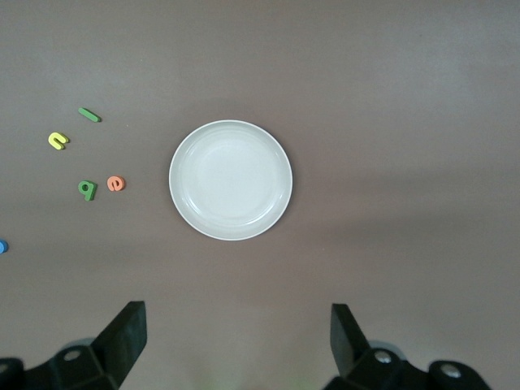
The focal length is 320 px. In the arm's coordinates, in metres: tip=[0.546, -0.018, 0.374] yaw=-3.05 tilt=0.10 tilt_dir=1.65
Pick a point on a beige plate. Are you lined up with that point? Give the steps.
Beige plate: pixel (231, 179)
Where the gripper would land: (253, 184)
Error right in the image ≈ -0.036 m
Error up in the image ≈ 0.008 m
Image right, in the arm's axes = (cos(yaw), sin(yaw)) = (cos(-3.05), sin(-3.05)) = (-0.996, -0.091)
Image up, in the arm's axes = (-sin(yaw), cos(yaw)) = (0.091, -0.996)
Move = error right * image right + error up * image up = -0.036 * (-0.996, -0.091) + 0.008 * (0.091, -0.996) = (0.037, -0.005) m
New position = tip + move = (0.546, -0.018) + (0.037, -0.005) = (0.583, -0.023) m
Length of the move = sqrt(0.037^2 + (-0.005)^2) = 0.037 m
Lined up (within 0.02 m)? 0.037 >= 0.02, so no
